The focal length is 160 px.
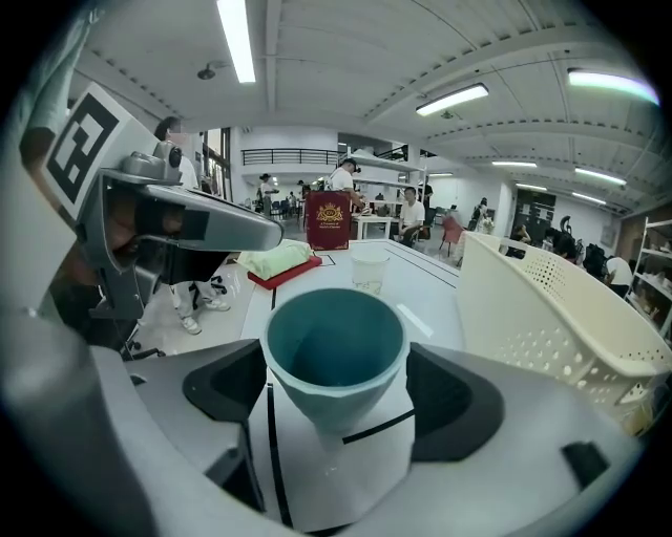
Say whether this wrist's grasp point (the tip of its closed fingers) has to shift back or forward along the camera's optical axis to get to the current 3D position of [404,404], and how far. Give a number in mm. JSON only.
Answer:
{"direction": "forward", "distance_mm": 23}

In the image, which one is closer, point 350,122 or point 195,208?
point 195,208

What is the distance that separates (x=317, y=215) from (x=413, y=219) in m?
2.611

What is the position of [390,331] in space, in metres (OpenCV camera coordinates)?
(0.031, 0.038, 0.085)

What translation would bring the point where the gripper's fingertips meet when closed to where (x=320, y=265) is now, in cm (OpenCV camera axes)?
(-4.0, -5.5, 37.0)

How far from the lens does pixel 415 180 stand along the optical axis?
3.521 meters

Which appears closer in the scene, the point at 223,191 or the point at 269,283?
the point at 269,283

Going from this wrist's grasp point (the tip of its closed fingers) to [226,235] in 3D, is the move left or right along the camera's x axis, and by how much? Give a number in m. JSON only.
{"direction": "left", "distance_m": 0.069}

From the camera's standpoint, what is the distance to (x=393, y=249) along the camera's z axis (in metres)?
0.656

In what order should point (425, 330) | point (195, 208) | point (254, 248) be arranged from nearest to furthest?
point (195, 208), point (254, 248), point (425, 330)

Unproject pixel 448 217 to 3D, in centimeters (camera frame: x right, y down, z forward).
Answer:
(235.0, -102.6, 282.3)

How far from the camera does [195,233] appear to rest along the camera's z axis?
81 mm

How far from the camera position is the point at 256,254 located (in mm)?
335

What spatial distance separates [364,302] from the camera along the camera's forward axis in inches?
3.81

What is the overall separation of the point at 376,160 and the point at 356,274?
3338mm

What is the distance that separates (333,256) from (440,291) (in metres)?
0.351

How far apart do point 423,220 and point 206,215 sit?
10.193 feet

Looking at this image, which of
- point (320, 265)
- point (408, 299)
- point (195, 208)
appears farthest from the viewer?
point (320, 265)

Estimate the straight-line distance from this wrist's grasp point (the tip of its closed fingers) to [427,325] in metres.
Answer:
0.223

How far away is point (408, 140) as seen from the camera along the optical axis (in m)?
3.212

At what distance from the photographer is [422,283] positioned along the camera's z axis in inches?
14.96

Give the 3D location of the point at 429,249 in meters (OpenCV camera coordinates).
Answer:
(2.223, -0.418, 3.427)

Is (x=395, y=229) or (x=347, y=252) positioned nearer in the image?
(x=347, y=252)

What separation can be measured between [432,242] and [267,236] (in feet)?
15.568

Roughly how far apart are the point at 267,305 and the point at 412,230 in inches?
109.84

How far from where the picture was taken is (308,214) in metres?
0.552

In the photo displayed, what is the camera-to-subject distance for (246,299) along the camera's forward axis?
164.4cm
